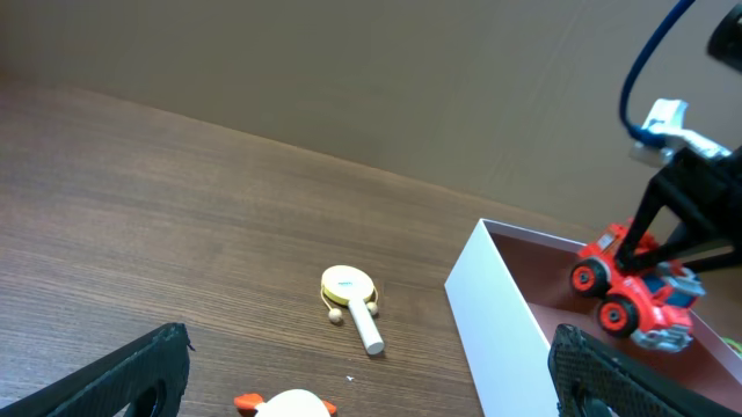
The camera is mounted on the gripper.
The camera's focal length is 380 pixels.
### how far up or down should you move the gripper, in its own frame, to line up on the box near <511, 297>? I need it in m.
down by 0.117

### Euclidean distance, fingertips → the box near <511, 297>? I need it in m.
0.226

